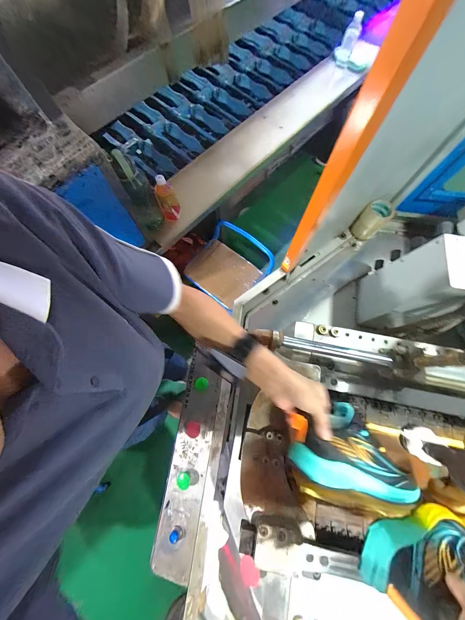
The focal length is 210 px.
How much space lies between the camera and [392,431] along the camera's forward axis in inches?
17.91

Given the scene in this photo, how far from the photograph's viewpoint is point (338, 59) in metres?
1.076

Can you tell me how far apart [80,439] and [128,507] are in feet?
4.967

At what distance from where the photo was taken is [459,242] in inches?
18.17

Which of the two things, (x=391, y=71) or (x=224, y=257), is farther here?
(x=224, y=257)

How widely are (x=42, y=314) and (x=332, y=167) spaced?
0.474 meters

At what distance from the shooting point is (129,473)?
1321 mm

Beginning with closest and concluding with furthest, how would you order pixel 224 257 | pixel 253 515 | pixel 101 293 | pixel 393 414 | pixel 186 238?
pixel 101 293 → pixel 253 515 → pixel 393 414 → pixel 224 257 → pixel 186 238

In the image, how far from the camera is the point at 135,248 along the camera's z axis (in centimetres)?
32.0

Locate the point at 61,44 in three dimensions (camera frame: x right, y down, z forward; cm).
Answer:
(-54.0, -84.0, 67.6)

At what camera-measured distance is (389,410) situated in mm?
459

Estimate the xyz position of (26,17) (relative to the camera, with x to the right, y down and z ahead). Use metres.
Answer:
(-0.623, -0.885, 0.646)

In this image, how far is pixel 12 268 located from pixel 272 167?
162.2 centimetres

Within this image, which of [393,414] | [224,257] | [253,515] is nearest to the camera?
[253,515]

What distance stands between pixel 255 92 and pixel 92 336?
178.9 cm

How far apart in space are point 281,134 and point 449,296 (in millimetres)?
999

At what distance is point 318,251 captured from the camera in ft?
2.719

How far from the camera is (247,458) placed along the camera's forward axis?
415 mm

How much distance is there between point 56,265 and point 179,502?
2.152 feet

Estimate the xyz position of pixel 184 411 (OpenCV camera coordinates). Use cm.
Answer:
(-14.2, 29.8, 62.7)

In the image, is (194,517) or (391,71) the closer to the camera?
(391,71)

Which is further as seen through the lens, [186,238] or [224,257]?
[186,238]

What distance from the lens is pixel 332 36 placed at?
1.375 m
